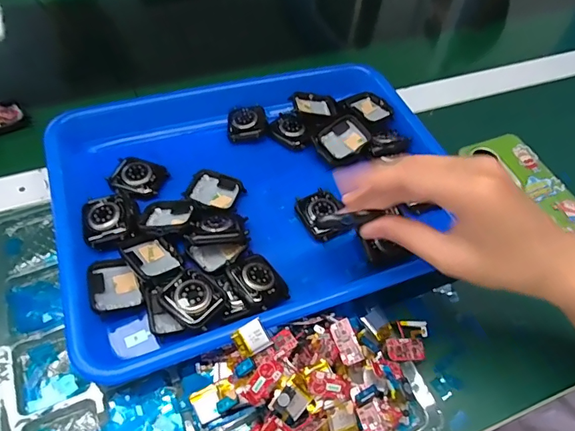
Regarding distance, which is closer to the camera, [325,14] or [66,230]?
[66,230]

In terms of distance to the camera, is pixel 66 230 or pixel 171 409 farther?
pixel 66 230

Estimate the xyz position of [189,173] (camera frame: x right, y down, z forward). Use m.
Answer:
(-0.086, -0.037, 0.384)

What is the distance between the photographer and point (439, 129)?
631 mm

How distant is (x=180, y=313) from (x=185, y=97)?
237 millimetres

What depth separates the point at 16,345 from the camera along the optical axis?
11.77 inches

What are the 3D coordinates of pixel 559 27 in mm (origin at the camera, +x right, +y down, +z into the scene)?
(689, -478, 1110)

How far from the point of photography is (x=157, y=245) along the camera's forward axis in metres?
0.337

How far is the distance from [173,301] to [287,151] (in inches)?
6.98

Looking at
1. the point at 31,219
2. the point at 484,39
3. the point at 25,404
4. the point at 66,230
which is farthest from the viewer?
the point at 484,39

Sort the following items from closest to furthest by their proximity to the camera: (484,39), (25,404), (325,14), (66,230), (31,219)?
(25,404), (66,230), (31,219), (484,39), (325,14)

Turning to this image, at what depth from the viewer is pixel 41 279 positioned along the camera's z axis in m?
0.337

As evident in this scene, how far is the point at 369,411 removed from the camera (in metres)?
0.275

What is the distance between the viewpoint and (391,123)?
0.430 metres

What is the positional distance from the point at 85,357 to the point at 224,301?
0.300ft

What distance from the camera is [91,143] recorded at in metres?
0.395

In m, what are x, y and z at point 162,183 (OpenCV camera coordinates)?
(-0.107, -0.028, 0.373)

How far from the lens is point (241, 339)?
27.6 centimetres

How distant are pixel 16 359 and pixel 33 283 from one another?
0.061 meters

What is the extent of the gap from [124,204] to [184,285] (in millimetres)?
89

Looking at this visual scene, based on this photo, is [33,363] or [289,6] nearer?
[33,363]

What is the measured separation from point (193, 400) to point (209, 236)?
0.113 m

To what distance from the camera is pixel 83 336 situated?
0.277 m
